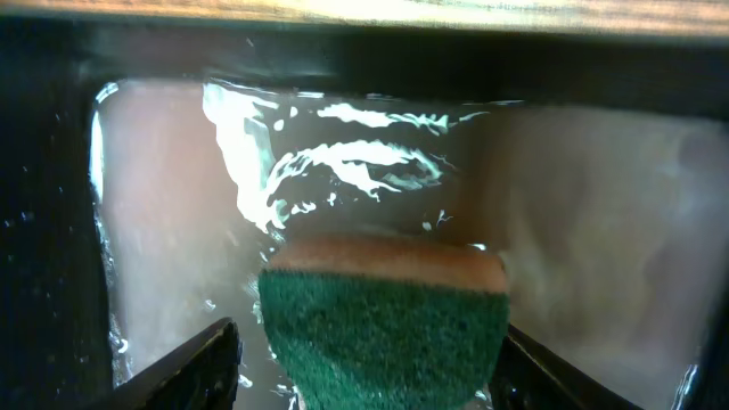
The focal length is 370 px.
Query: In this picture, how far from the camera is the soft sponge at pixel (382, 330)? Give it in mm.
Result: 81 millimeters.
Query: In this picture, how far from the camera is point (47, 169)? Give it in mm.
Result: 99 millimeters.
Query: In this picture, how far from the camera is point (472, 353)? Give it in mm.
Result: 79 millimeters.
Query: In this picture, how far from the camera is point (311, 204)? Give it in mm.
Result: 104 millimeters.
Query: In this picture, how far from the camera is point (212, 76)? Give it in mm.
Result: 99 millimeters.
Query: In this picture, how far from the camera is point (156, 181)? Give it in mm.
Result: 111 millimeters.
